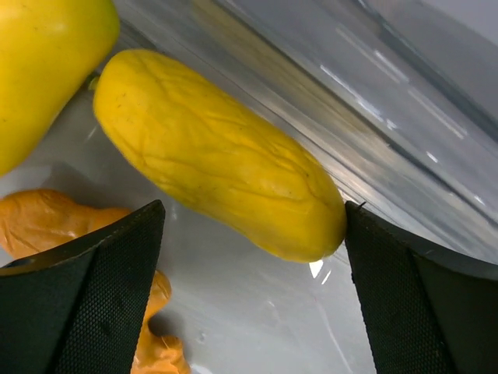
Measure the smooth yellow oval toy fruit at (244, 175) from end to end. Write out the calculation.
True span ≈ 11.0 cm
Edges: (100, 77), (341, 241)
Span in the image = √((341 - 100)² + (241 - 77)²) = 292 px
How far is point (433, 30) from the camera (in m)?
0.134
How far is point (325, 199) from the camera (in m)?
0.115
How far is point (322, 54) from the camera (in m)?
0.134
